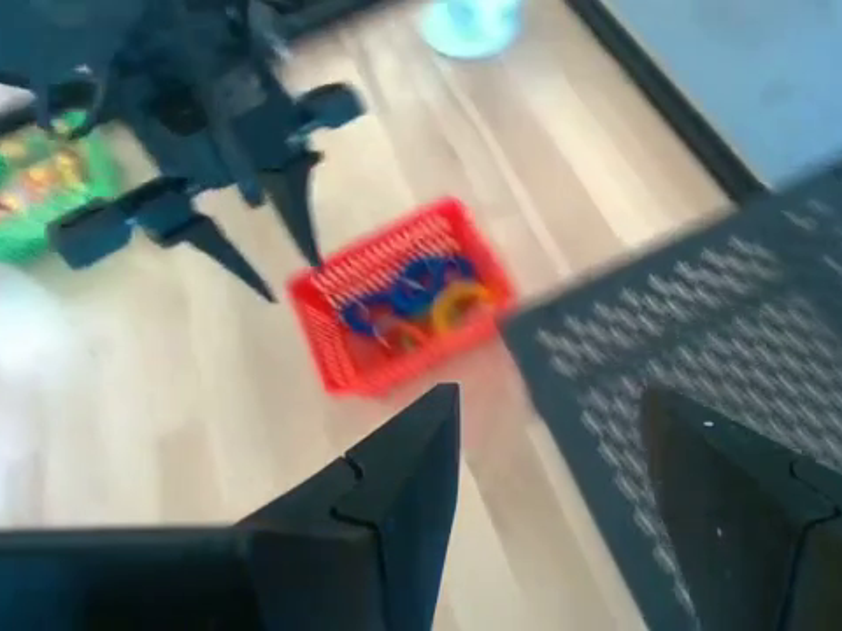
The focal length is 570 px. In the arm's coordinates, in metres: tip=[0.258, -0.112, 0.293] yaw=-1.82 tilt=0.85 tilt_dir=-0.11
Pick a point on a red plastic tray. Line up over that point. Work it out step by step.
Red plastic tray: at (439, 230)
Where the gripper would land: (594, 548)
Error right in the image ~ -0.107 m
Error up in the image ~ 0.240 m
Image right, in the arm's axes = (cos(yaw), sin(yaw)) = (cos(-1.82), sin(-1.82)) = (-0.247, -0.969)
Image up, in the arm's axes = (-sin(yaw), cos(yaw)) = (0.969, -0.247)
Move = error right * image right + error up * image up = -0.107 * (-0.247, -0.969) + 0.240 * (0.969, -0.247) = (0.259, 0.044) m
New position = tip + move = (0.258, -0.112) + (0.259, 0.044) = (0.517, -0.068) m
Length of the move = sqrt(0.259**2 + 0.044**2) = 0.263 m
Lined up before the move (within 0.02 m)? 0.263 >= 0.02, so no
